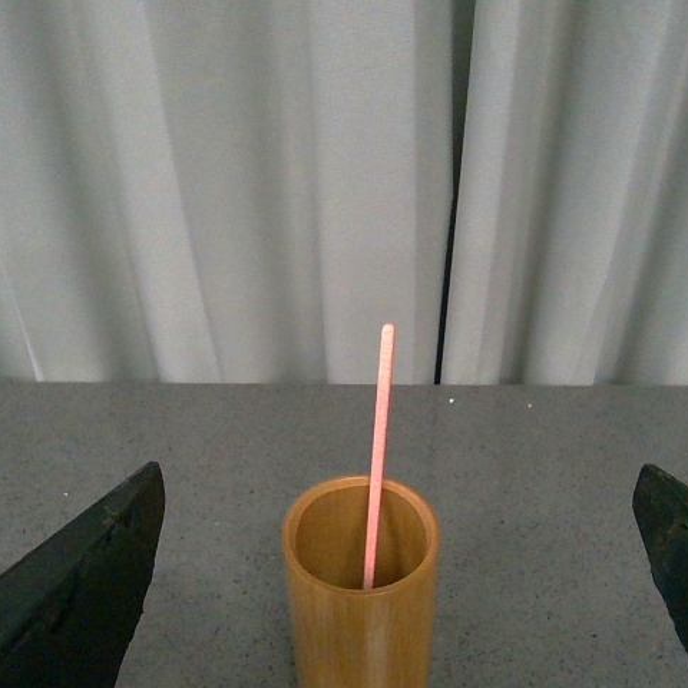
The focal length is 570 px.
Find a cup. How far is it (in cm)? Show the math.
Pixel: (359, 638)
Edge pixels: (287, 581), (435, 581)
Size in the image = 435 − 287 = 148 px
Physical size ≈ 7.1 cm
Depth = focal length × physical size ÷ size in the image = 570 × 7.1 ÷ 148 = 27.3 cm
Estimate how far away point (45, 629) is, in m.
0.07
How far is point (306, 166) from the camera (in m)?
0.55
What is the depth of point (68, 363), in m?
0.67
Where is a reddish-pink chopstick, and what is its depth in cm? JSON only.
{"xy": [387, 343], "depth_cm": 30.7}
